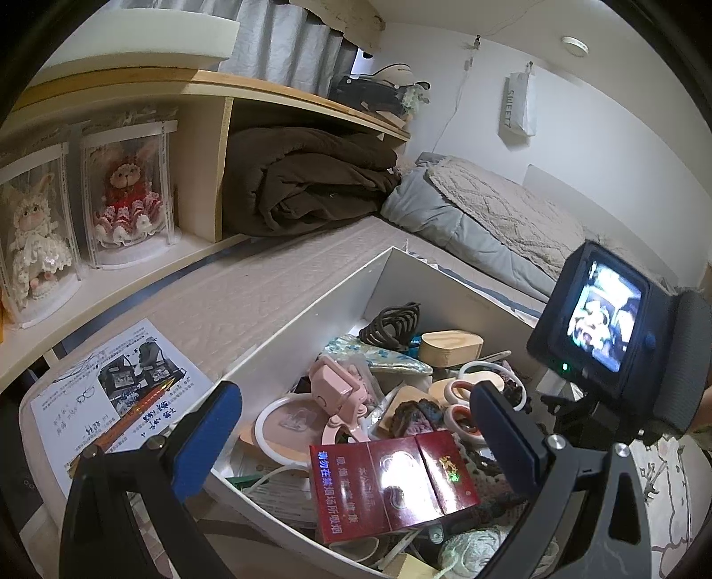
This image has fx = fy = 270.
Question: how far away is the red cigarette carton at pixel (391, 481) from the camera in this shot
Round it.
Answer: around 12 centimeters

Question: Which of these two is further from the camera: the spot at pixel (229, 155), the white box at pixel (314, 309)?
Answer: the spot at pixel (229, 155)

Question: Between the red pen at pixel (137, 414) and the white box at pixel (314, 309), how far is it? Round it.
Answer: around 20 centimeters

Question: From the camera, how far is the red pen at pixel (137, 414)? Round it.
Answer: around 18 centimeters

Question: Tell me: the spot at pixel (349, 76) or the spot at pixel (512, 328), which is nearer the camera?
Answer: the spot at pixel (512, 328)

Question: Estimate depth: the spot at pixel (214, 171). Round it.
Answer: around 35 centimeters

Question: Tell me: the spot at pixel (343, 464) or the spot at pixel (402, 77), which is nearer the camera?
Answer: the spot at pixel (343, 464)

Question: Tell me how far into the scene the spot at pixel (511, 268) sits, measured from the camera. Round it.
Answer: around 73 centimeters

